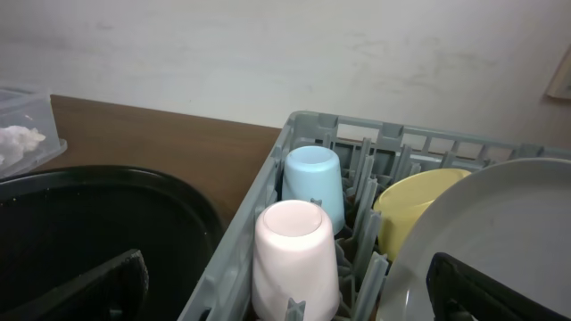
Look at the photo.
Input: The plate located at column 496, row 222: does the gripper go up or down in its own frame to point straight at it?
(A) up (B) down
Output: (B)
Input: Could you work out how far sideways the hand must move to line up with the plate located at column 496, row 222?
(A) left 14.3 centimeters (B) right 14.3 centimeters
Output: (B)
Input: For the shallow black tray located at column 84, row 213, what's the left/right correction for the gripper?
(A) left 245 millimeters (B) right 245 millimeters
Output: (A)
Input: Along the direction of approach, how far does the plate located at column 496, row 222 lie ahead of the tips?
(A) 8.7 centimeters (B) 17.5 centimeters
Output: (A)
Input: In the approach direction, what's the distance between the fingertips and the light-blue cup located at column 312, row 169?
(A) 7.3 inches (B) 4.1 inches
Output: (A)
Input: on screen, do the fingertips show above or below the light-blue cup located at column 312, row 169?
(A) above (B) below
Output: (B)
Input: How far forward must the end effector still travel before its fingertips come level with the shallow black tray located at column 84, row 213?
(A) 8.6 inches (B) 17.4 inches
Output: (A)
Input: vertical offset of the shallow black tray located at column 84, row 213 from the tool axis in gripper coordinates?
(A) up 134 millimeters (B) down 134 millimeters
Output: (B)
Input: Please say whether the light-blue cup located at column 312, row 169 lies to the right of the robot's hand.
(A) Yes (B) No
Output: (A)
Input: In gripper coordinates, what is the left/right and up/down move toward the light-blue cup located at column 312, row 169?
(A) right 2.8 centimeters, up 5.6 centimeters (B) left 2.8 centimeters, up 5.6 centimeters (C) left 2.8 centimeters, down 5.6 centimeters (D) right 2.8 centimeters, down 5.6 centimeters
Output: (D)
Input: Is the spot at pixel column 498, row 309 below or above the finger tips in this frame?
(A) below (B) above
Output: (A)
